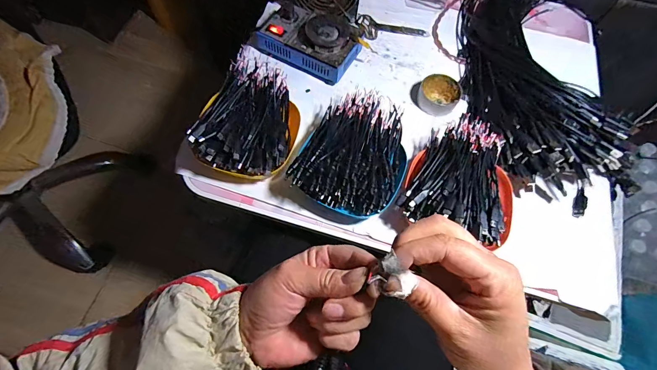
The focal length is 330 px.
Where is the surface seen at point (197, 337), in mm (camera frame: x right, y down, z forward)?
(-92, 108, 235)

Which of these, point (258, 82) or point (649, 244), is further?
point (649, 244)

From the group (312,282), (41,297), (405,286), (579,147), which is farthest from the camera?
(41,297)

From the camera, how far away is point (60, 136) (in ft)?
1.881

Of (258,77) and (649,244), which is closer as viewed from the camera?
(258,77)

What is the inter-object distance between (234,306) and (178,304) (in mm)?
40

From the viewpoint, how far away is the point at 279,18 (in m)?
0.542

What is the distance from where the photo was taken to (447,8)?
0.629 metres

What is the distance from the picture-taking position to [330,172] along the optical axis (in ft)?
1.310

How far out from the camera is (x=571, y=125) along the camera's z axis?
445 millimetres

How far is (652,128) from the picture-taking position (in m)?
0.806

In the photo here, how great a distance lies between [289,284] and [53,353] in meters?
0.218

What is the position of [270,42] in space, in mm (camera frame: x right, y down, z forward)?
(-93, -228, 534)

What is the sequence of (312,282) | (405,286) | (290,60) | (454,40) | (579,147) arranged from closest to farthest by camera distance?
(405,286)
(312,282)
(579,147)
(290,60)
(454,40)

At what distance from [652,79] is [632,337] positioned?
0.544 metres

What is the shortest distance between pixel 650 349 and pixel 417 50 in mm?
722

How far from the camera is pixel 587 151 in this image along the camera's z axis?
1.387 feet

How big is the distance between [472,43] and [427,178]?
12.03 inches

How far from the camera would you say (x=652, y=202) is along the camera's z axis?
787mm

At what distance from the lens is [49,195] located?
34.30 inches

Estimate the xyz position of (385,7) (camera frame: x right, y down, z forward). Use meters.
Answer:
(0.107, -0.335, 0.628)

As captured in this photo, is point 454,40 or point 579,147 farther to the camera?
point 454,40
